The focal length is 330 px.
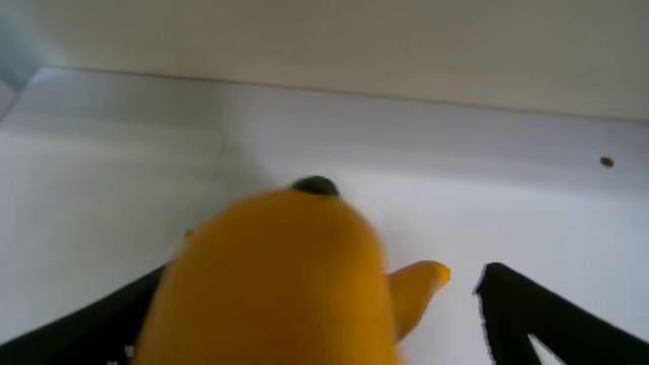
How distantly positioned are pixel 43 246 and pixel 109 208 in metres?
0.039

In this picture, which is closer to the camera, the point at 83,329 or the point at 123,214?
the point at 83,329

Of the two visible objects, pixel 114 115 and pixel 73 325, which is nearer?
pixel 73 325

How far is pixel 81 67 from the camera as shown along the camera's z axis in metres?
0.248

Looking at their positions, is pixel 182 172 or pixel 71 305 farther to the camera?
pixel 182 172

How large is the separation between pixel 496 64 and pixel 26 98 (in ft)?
1.053

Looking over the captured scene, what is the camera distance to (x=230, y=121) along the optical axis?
0.224 m

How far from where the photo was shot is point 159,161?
0.210 meters

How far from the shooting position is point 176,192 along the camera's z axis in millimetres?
200

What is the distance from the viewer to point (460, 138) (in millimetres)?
217

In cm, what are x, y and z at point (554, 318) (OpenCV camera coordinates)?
(5.2, 3.0, 7.2)

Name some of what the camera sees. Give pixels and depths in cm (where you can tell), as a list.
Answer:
- white shelf floor (568, 212): 19.3 cm
- orange toy (274, 294)

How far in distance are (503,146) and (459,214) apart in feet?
0.198

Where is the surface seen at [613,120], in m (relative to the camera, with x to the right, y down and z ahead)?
(0.203, -0.043, 0.223)

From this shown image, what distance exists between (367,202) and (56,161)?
20.2cm

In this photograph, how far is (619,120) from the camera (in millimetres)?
223

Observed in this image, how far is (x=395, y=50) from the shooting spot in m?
0.197

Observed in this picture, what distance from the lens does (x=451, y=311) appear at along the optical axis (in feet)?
0.552
